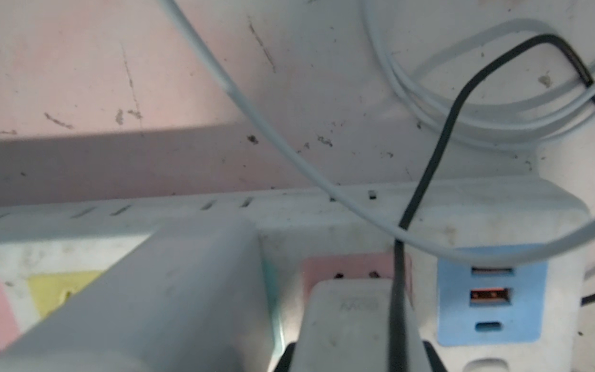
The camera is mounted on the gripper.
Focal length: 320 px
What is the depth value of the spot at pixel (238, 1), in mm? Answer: It's roughly 107 mm from the lens.
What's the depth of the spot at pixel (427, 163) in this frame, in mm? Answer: Maybe 112 mm.
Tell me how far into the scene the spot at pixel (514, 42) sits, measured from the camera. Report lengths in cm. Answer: I'd say 9.6 cm.
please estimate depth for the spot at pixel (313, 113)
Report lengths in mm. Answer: That's 113 mm.
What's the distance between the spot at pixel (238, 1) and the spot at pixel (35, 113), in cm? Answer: Somewhere around 8.0 cm.
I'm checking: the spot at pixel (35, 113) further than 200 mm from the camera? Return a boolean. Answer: false
